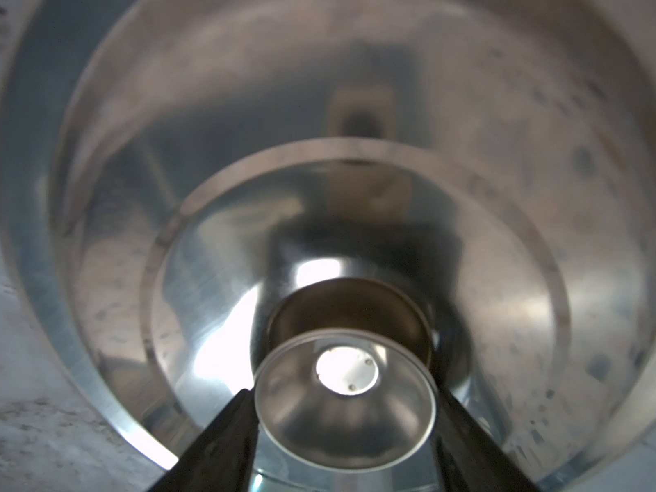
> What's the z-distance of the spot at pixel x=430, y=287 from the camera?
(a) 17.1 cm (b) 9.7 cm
(b)
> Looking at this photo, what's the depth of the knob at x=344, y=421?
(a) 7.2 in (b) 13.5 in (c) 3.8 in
(c)
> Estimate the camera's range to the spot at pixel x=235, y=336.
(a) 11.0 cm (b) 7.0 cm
(a)
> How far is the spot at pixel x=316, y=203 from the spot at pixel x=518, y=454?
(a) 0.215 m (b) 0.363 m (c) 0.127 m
(c)
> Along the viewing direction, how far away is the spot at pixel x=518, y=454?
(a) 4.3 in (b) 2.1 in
(a)
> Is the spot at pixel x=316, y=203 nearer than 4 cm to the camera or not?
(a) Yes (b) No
(b)
